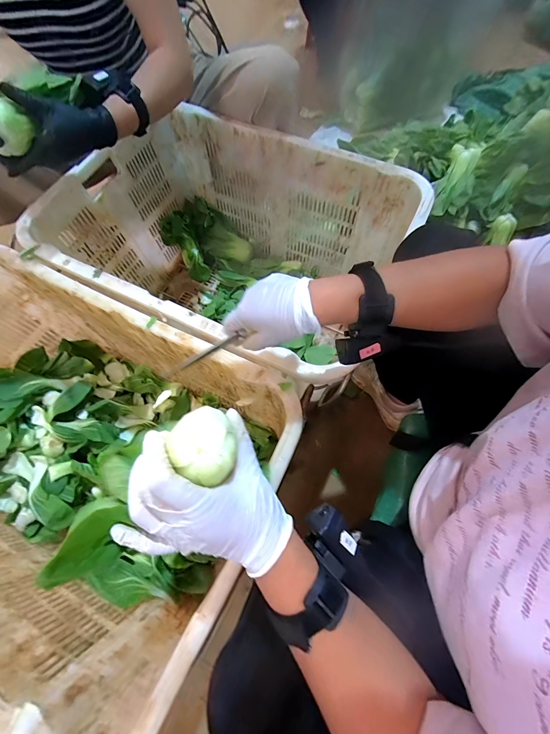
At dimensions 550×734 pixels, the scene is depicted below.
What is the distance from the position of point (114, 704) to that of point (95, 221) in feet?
2.689

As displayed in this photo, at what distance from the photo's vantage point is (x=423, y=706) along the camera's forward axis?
237 millimetres

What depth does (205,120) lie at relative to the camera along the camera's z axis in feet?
2.138

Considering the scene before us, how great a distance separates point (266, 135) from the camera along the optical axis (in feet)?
2.062

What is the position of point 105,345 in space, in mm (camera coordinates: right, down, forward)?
(-428, -54, 775)

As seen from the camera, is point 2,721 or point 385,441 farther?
point 385,441

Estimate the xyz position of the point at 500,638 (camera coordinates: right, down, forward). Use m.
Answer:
(0.145, 0.175, 0.198)

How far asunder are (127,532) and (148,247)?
0.787m

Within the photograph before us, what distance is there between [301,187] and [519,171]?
0.532 metres

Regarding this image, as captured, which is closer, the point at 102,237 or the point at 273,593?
the point at 273,593

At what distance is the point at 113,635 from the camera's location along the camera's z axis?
1.539ft

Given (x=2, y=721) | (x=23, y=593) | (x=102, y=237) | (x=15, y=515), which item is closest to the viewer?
(x=2, y=721)

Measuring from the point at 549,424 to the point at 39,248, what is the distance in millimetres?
732

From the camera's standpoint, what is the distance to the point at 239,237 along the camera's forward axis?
900 mm

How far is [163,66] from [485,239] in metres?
0.790

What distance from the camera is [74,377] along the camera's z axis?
0.720 meters

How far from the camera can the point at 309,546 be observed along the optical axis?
27.5cm

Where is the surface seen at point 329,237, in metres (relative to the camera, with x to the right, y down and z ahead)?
(0.140, -0.332, 0.785)

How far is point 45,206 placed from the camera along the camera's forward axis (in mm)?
577

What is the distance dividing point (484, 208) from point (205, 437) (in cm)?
89.1

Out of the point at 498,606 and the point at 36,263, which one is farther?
the point at 36,263

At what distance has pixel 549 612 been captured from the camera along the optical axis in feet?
0.616

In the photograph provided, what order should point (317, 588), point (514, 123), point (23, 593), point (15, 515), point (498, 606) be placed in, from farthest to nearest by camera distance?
1. point (514, 123)
2. point (15, 515)
3. point (23, 593)
4. point (317, 588)
5. point (498, 606)
